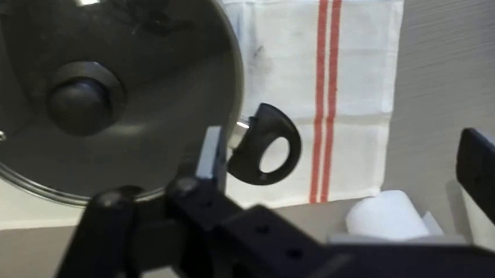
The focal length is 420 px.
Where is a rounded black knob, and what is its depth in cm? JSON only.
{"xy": [79, 104], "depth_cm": 30.3}
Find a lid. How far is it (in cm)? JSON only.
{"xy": [84, 64], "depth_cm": 31.9}
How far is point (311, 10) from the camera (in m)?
0.449
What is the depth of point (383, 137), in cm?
52.0
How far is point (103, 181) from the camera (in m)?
0.399
